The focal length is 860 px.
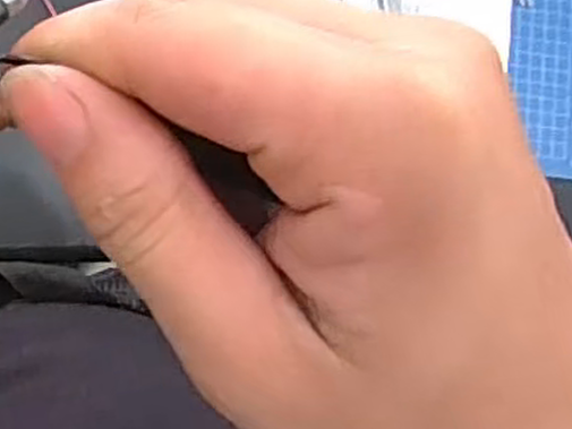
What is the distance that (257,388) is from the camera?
0.141 m

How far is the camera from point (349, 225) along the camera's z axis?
5.04 inches

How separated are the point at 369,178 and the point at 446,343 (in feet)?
0.090

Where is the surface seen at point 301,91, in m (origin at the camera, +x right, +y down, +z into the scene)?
(0.002, -0.018, 0.126)

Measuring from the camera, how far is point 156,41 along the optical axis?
5.18 inches

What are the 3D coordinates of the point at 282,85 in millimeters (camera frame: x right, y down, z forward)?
(-1, -19, 127)

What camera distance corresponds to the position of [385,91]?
0.125 m

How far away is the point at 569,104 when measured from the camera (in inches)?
25.58

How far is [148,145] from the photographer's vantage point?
0.137 m

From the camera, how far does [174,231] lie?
0.452ft

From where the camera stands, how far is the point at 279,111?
0.128 meters

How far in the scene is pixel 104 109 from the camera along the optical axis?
0.135 m

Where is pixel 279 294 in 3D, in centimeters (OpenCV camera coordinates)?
(-0.2, 1.2, 14.2)
